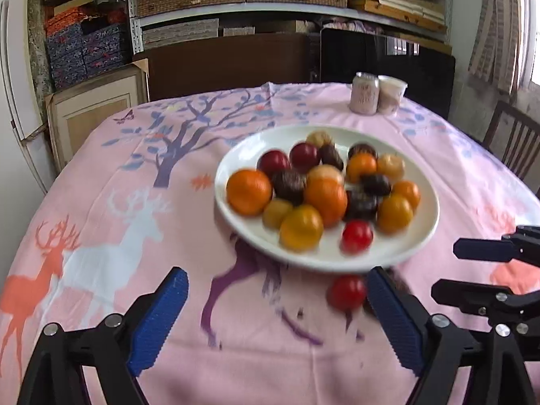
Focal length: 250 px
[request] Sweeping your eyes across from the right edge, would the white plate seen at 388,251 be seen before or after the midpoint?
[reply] before
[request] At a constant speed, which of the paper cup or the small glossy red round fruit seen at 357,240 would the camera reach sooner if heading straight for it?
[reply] the small glossy red round fruit
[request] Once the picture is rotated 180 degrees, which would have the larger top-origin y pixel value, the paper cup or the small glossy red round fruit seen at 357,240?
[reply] the paper cup
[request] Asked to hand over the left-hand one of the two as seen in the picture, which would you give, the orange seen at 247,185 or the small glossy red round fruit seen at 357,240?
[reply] the orange
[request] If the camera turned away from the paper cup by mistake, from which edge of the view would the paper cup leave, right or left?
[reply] right
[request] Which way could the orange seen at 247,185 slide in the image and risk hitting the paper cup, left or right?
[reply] right
